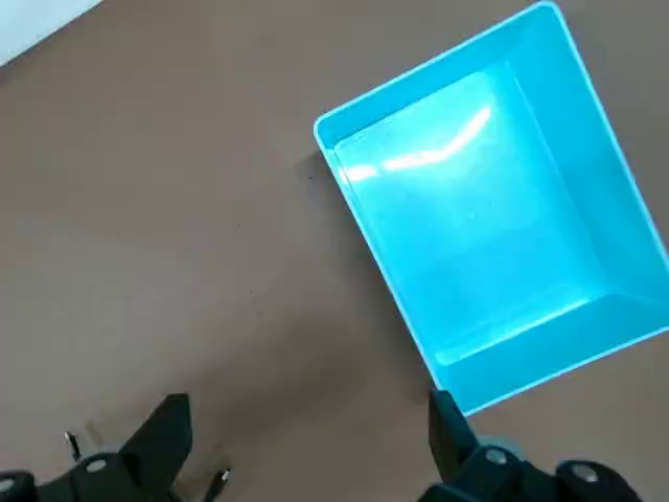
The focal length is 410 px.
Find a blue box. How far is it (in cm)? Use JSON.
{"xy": [491, 252], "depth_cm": 47.2}
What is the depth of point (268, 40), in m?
0.47
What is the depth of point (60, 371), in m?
0.53
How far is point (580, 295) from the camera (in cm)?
47.0
